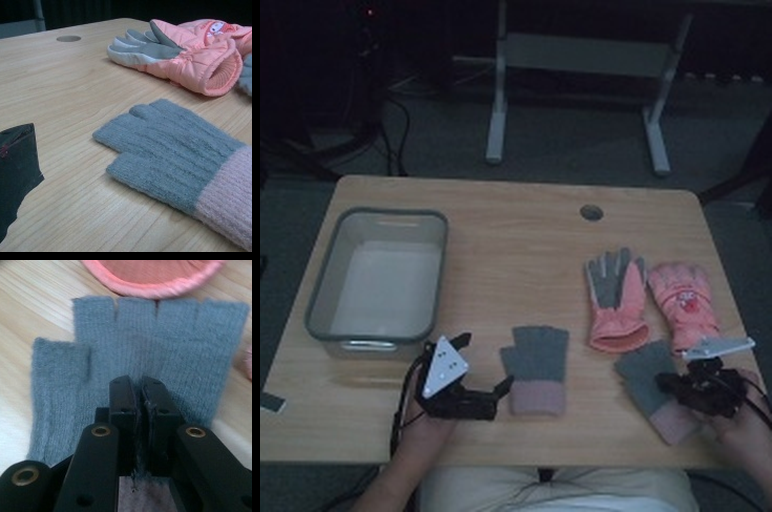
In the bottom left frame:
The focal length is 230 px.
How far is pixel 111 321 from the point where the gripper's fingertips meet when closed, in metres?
0.040

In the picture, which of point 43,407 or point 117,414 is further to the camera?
point 43,407

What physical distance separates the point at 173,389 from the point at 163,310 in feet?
0.134

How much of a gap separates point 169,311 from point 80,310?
0.046 metres

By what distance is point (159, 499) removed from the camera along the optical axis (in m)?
0.102

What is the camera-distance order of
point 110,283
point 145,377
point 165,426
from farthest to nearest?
point 110,283 > point 145,377 > point 165,426

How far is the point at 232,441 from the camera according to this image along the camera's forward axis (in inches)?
4.99

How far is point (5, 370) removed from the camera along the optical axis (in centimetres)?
13.9

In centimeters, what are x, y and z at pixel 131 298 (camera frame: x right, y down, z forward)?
(0.3, -4.8, 12.6)

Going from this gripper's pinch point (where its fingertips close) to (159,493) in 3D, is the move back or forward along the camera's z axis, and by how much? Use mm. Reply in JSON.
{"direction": "back", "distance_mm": 25}

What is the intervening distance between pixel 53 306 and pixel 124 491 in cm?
12.8

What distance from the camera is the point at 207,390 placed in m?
0.094

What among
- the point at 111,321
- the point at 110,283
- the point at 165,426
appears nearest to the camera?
the point at 165,426

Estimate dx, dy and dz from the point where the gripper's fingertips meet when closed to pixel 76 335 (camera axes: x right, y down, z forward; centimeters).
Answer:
(-2.7, -3.2, 0.3)

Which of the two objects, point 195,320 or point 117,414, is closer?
point 117,414

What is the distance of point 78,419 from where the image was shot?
96 millimetres

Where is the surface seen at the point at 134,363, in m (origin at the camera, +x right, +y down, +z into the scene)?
(0.004, -0.010, 0.099)

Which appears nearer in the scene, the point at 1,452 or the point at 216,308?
the point at 216,308

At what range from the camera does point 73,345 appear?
105 millimetres

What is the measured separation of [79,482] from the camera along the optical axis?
0.052 metres

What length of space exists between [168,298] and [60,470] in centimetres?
11.0

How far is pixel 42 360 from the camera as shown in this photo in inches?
4.10

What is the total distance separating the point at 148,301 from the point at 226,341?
0.047 meters

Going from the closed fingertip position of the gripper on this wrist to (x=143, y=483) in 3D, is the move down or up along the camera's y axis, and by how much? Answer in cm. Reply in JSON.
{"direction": "down", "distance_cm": 3.0}

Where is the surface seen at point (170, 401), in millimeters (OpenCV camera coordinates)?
(15, 5, 77)

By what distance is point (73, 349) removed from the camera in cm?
10.3

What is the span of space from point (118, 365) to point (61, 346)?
0.029 m
